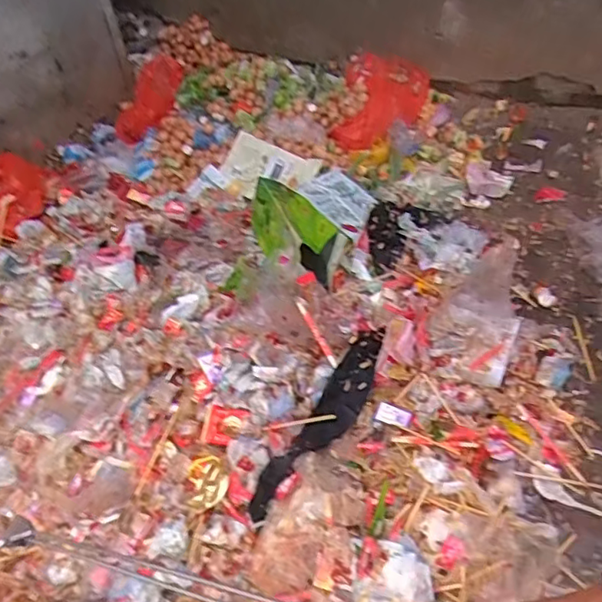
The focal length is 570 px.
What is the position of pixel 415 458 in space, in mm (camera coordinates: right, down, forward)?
(261, 359, 1312)

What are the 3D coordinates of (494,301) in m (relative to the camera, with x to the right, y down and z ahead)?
(0.542, 0.001, 1.604)

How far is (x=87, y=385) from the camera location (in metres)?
1.294

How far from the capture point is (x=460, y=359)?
1506mm

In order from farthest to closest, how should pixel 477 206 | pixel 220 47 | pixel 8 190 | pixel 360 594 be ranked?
pixel 220 47 > pixel 477 206 > pixel 8 190 > pixel 360 594

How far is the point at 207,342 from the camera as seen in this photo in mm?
1391

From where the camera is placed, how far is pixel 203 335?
1.406 metres

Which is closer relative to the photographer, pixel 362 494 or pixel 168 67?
pixel 362 494

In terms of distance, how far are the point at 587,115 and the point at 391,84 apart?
77.8 centimetres

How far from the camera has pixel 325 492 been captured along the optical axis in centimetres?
119.0

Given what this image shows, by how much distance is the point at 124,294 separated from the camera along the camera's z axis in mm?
1458

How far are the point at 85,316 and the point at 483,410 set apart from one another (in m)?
1.031

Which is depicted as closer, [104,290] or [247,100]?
[104,290]

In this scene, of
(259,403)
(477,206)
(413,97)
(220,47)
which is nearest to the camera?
(259,403)

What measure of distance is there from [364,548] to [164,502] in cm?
44.8

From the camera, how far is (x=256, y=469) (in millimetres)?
1254

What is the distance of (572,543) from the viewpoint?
1271 mm

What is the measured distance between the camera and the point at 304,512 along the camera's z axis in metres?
1.176

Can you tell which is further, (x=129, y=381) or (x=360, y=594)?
(x=129, y=381)

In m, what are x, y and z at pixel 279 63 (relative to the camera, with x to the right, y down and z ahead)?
(-0.087, -0.945, 2.282)

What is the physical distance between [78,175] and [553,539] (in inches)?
70.51

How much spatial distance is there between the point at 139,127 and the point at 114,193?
1.195ft

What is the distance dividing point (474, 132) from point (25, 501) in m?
2.032
